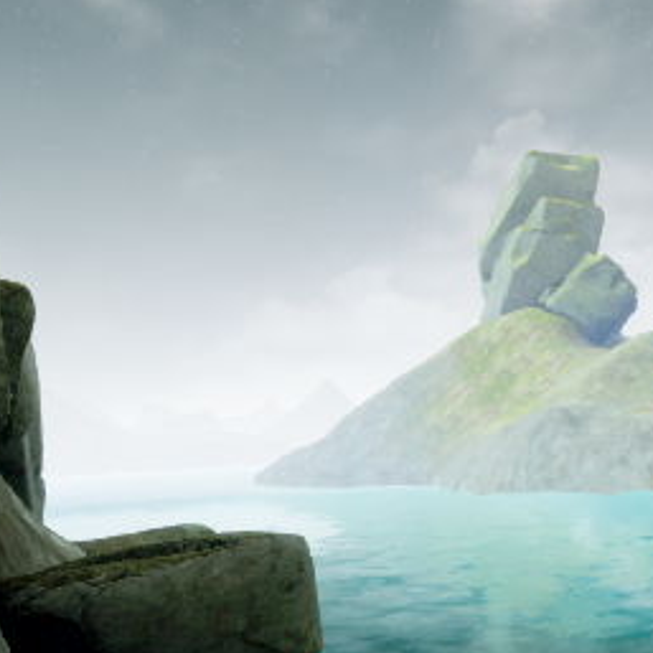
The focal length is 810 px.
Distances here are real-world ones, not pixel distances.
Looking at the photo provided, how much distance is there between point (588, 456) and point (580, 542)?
514 cm

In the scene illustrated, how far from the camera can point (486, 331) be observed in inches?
2544

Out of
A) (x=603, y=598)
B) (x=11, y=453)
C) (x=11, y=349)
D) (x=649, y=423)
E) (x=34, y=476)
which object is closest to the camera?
(x=11, y=349)

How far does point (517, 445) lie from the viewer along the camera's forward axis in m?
39.6

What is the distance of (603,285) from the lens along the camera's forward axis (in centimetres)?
6298

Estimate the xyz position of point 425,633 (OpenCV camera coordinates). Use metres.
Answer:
(3.92, 12.15, 30.21)

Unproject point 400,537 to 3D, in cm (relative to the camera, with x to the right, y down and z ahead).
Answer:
(441, 1275, 4693)

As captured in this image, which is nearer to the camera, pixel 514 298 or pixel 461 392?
pixel 461 392

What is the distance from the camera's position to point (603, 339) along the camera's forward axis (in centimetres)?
6101

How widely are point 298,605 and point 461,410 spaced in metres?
48.4

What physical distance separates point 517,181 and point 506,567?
43305 mm

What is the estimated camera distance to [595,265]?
64.0m

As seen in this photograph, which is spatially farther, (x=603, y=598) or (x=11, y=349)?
(x=603, y=598)

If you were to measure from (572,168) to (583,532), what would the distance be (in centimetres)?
4381

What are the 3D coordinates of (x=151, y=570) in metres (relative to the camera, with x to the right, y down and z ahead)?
(-1.71, 2.39, 7.58)

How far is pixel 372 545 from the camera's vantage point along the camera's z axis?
157 ft

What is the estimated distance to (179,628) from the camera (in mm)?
7515

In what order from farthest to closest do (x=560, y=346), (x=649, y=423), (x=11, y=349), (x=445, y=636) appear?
(x=560, y=346)
(x=649, y=423)
(x=445, y=636)
(x=11, y=349)

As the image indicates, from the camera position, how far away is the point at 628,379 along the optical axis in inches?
1668

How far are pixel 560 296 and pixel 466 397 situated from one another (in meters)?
11.6

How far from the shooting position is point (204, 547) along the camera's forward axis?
27.8 ft

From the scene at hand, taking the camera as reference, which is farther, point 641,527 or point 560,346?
point 560,346

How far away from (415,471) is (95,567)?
46.3 m
